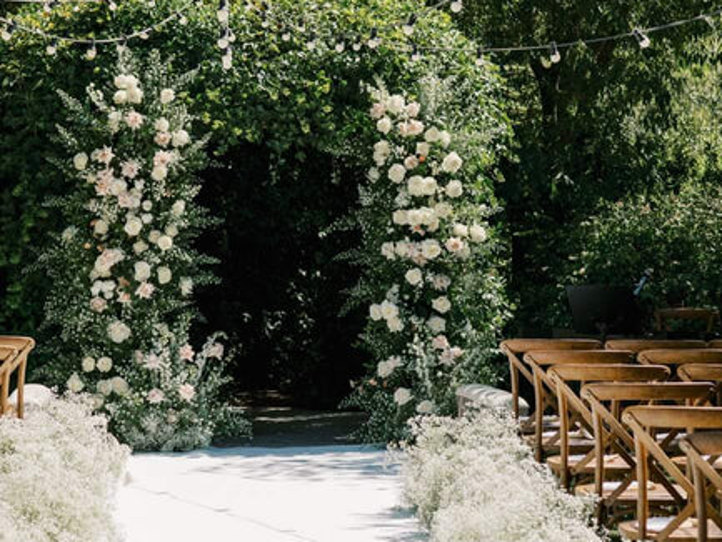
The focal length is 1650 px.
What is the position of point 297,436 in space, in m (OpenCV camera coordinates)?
(-0.55, 1.44, 14.40)

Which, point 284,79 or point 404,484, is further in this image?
point 284,79

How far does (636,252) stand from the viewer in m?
15.9

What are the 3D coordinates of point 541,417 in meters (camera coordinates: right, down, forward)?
(1.00, 0.82, 9.33)

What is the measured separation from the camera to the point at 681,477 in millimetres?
6532

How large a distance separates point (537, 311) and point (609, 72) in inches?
130

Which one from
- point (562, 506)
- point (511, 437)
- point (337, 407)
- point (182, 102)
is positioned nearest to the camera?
point (562, 506)

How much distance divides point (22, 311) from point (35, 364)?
25.5 inches

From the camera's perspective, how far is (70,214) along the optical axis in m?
13.6

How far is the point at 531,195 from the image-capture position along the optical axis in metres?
18.5

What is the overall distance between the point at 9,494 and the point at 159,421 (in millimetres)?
5496

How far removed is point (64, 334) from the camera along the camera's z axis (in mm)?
13302

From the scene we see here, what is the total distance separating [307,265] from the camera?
680 inches

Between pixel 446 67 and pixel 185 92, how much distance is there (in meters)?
2.31

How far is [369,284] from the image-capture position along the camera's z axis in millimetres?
13738

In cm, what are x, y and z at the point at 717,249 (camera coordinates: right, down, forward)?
(320, -19, 1522)

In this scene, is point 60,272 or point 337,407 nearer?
point 60,272

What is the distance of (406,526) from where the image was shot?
9467 millimetres

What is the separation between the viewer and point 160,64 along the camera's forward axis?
13800 mm

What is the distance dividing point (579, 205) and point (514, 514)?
11443mm

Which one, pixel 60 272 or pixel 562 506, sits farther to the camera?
pixel 60 272

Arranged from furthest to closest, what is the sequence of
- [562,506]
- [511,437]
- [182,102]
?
[182,102] > [511,437] > [562,506]

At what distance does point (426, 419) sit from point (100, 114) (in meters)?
4.48
